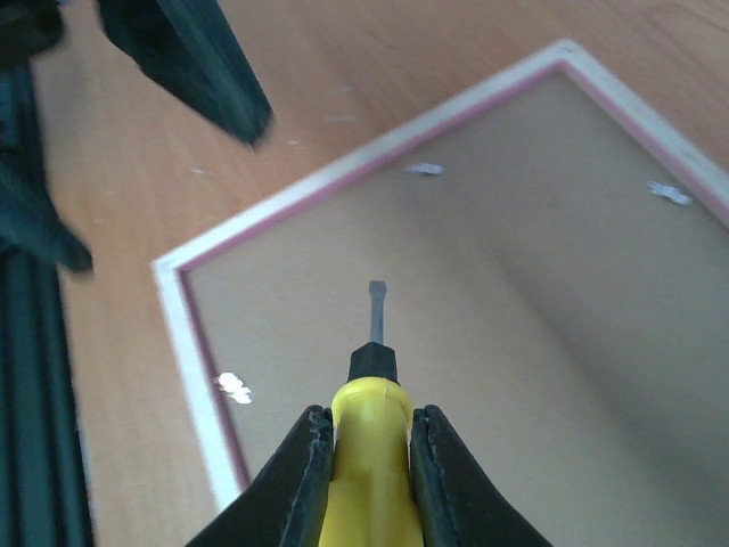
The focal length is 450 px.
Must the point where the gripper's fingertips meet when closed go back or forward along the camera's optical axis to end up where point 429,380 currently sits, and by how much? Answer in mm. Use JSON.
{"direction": "forward", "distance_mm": 156}

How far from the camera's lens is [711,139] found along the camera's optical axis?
10.92 inches

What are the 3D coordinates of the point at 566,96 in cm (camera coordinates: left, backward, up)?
(-14.1, -30.7, 12.2)

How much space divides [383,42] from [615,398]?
321mm

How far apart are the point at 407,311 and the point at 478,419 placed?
7.3cm

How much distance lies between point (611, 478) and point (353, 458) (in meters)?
0.206

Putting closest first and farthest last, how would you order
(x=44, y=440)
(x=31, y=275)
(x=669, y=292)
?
(x=669, y=292)
(x=44, y=440)
(x=31, y=275)

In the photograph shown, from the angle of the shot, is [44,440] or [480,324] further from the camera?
[44,440]

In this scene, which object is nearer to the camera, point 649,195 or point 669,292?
point 669,292

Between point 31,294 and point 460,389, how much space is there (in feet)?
1.110

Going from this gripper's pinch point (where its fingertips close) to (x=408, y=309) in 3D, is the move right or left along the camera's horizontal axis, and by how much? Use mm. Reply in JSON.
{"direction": "right", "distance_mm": 25}

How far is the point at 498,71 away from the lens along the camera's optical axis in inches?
13.28

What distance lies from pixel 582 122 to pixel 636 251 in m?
0.098

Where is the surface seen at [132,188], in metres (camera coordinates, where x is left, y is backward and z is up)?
(0.197, -0.376, 0.070)

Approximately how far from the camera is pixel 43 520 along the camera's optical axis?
27.4 cm

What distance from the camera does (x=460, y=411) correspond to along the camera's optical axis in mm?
242

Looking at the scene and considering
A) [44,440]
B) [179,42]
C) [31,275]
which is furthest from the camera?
[31,275]

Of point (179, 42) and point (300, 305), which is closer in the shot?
point (179, 42)

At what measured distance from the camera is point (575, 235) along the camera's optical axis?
0.267 m

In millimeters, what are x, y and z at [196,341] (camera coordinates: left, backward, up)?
(108, -286, -45)

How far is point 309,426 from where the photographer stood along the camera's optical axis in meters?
0.078

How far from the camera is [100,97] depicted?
0.437 m

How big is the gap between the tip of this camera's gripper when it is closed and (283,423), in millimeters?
179

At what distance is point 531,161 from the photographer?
0.292 metres

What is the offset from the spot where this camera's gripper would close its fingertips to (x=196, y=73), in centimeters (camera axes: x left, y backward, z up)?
(5.1, -3.6, 9.1)

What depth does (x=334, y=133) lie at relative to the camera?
13.74 inches

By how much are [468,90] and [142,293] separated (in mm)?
281
